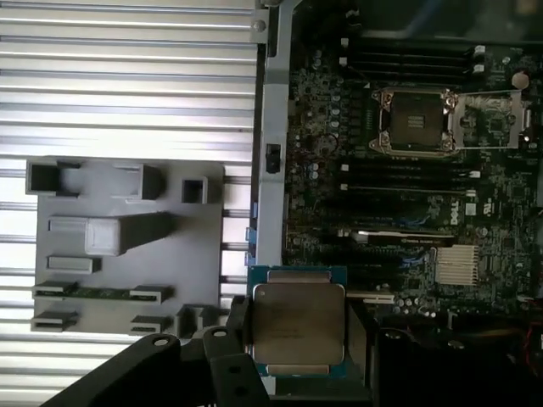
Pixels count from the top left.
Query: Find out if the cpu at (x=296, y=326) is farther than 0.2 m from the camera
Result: no
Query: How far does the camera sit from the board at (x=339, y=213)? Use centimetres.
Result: About 37.8 cm from the camera.
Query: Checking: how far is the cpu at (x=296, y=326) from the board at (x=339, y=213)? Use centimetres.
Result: They're about 23.6 cm apart.
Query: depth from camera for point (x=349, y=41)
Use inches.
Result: The depth is 14.4 in.
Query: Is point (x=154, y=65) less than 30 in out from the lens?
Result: yes
